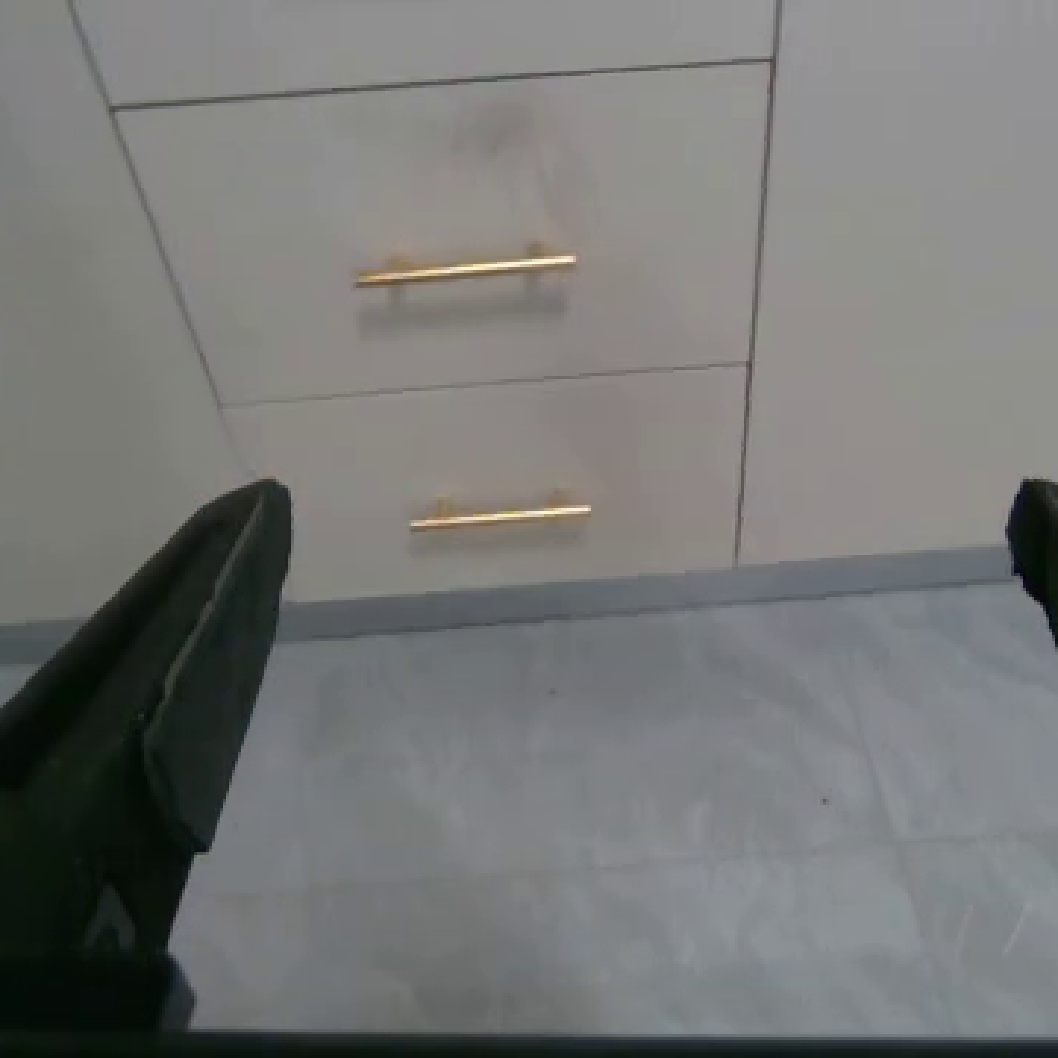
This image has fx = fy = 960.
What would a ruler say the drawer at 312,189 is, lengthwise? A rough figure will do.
0.42 m or so.
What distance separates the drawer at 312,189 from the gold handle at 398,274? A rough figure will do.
roughly 0.08 m
